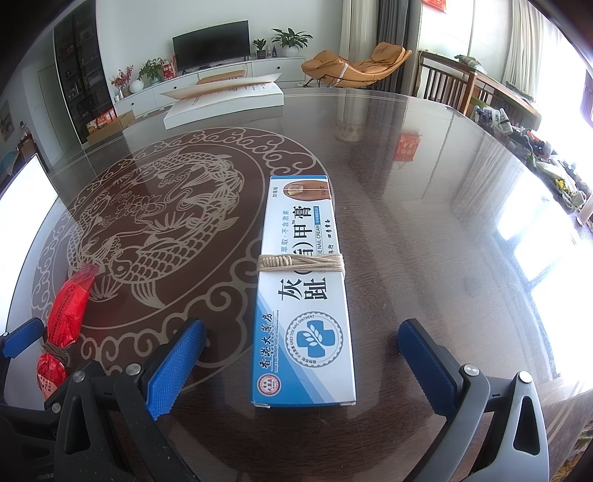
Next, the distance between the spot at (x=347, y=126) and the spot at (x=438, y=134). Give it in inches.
6.5

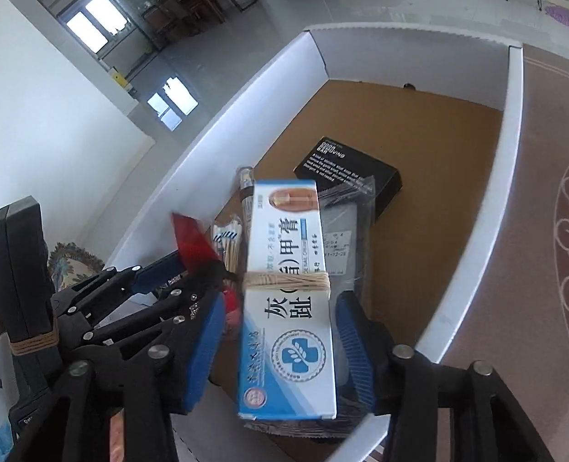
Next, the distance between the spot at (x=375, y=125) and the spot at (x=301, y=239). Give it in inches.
10.2

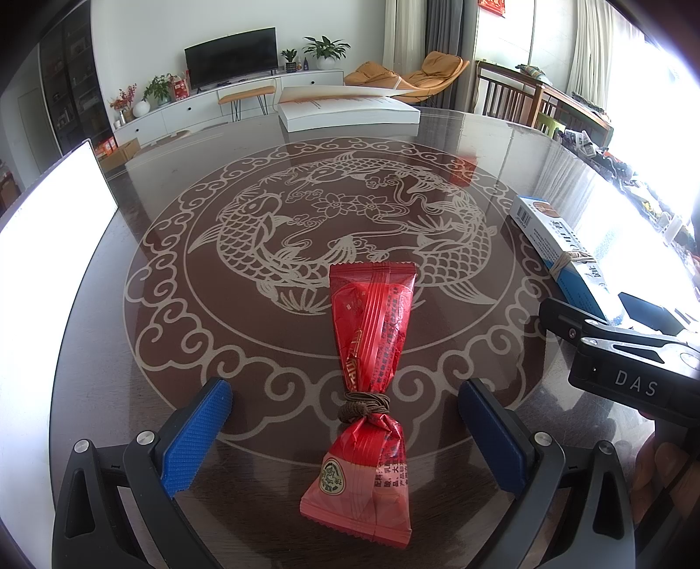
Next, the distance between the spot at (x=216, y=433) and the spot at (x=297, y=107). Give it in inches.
16.7

